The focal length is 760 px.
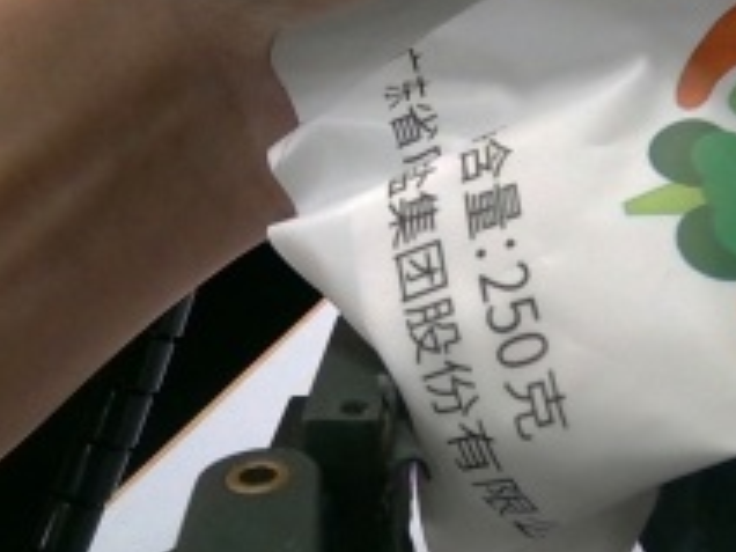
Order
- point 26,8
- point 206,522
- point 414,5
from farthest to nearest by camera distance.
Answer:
point 26,8
point 414,5
point 206,522

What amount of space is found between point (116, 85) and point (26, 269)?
0.043 metres

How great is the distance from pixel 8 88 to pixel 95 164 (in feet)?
0.070

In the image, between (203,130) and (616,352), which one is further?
(203,130)

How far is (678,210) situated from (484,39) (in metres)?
0.034

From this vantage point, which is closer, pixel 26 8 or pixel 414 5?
pixel 414 5

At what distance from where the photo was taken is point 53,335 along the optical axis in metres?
0.173

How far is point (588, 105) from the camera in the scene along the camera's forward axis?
0.082m

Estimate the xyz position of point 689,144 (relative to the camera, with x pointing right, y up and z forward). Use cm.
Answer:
(3.4, 1.4, 7.7)

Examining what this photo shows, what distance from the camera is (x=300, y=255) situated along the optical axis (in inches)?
3.69

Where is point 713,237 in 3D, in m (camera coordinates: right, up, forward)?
(0.035, 0.004, 0.072)

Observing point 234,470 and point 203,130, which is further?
point 203,130

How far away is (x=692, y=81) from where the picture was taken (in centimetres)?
8.0

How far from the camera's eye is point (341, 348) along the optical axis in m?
0.094

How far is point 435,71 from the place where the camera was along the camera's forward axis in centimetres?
9.6

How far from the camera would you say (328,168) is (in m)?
0.102

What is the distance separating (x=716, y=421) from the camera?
69 millimetres

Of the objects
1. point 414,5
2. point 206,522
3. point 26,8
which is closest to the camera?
point 206,522

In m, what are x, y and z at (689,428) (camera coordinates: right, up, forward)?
(0.031, -0.015, 0.070)

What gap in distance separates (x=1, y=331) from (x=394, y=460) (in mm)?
118

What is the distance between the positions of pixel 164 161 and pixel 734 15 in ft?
0.385

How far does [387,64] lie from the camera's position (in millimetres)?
103

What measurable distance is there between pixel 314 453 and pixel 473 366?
1.9cm
